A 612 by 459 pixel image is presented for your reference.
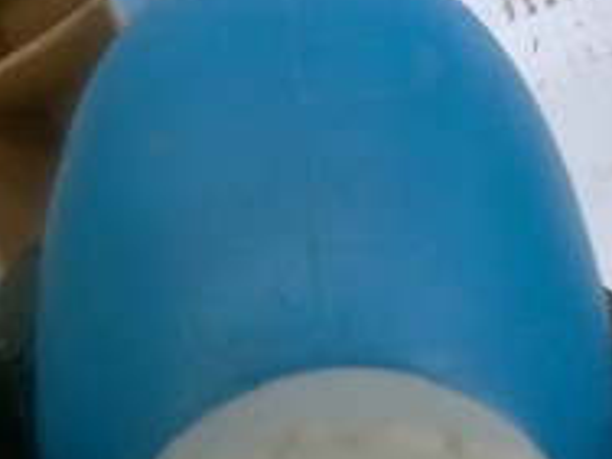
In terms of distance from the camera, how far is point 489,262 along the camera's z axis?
74 millimetres

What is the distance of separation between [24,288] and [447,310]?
54mm

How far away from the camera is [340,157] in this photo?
2.93 inches

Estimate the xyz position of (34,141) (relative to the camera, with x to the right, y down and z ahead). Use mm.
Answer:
(-155, -50, 385)

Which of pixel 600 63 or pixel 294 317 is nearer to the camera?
pixel 294 317

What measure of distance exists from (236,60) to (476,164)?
0.029 meters

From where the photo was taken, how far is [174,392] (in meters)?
0.066

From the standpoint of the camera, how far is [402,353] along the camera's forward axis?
68 millimetres

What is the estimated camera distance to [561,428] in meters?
0.073

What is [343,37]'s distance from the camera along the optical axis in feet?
0.266

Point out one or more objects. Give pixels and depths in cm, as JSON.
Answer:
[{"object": "divider", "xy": [14, 66], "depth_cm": 28.4}]

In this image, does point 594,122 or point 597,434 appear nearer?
point 597,434

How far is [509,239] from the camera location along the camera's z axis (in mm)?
76

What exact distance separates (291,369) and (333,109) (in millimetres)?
28

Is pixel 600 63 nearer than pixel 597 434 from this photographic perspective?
No

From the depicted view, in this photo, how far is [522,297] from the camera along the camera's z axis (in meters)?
0.075

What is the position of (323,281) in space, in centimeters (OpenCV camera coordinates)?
(0.1, 0.5, 6.9)
